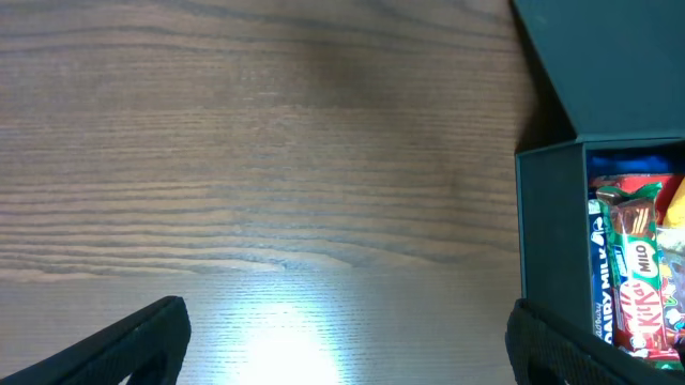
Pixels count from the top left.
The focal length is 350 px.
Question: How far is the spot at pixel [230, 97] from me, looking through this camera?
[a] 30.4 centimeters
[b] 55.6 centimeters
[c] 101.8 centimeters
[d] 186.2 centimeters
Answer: [a]

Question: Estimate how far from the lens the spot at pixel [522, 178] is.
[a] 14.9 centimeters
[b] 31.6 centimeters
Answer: [b]

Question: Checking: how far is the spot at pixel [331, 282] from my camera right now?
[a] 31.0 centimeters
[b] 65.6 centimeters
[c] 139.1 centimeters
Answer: [a]

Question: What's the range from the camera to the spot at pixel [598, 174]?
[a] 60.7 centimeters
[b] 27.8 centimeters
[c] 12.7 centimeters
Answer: [b]

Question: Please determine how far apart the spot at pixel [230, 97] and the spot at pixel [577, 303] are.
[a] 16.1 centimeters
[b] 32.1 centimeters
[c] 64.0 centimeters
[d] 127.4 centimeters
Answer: [b]

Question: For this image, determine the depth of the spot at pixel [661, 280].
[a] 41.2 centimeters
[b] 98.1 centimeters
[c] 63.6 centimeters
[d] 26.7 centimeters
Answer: [d]

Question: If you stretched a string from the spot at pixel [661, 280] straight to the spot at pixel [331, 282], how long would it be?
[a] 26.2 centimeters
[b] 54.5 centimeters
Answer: [a]

